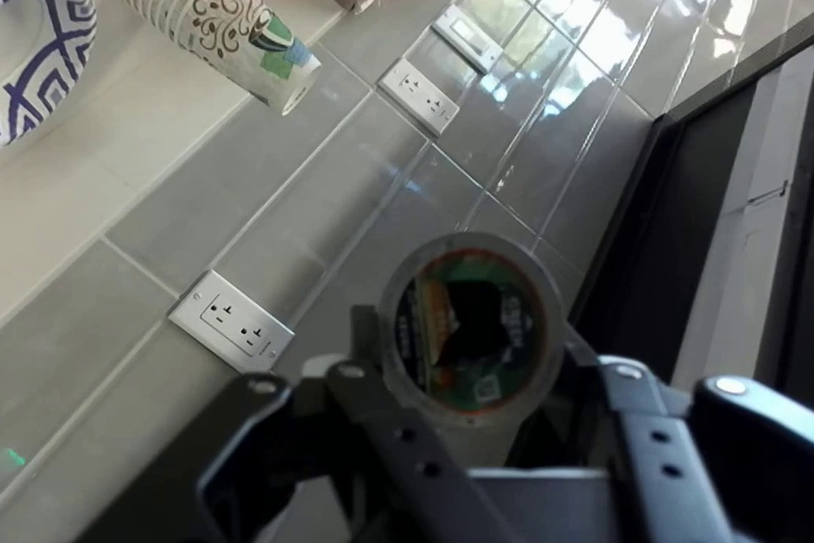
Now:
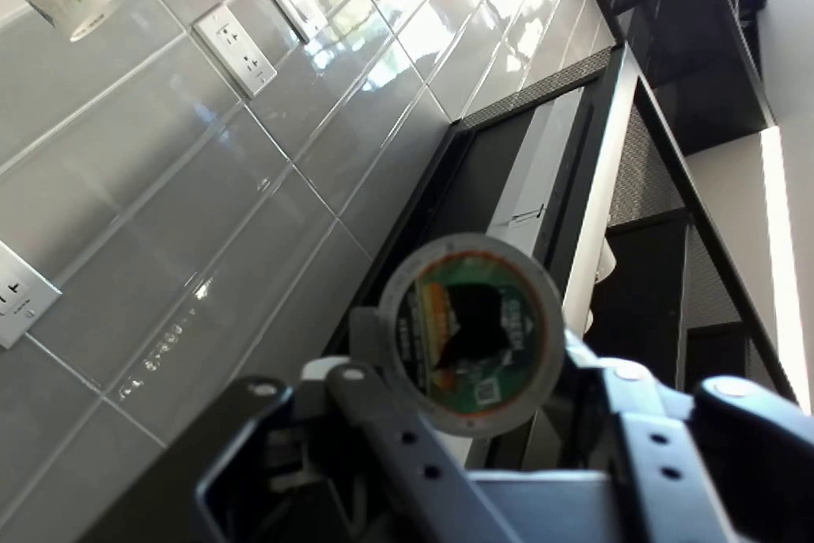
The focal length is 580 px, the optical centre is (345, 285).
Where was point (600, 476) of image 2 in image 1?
on the gripper
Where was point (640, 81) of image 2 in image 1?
out of view
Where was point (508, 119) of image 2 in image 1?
[724, 100]
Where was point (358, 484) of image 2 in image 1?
on the gripper
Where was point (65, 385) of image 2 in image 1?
hidden
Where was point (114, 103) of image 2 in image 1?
[319, 165]
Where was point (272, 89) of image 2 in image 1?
[456, 124]
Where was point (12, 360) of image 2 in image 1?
hidden
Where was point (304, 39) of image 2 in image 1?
[482, 72]
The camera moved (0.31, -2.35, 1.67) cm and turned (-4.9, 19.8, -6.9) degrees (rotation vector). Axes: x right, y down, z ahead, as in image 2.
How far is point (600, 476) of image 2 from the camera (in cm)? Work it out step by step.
Same point in image 1: it moves with the camera, so can't triangulate
Depth by eye ≈ 9.6 cm
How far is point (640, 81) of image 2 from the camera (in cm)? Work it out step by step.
Same point in image 1: out of view, so can't triangulate
Depth by eye ≈ 80.4 cm
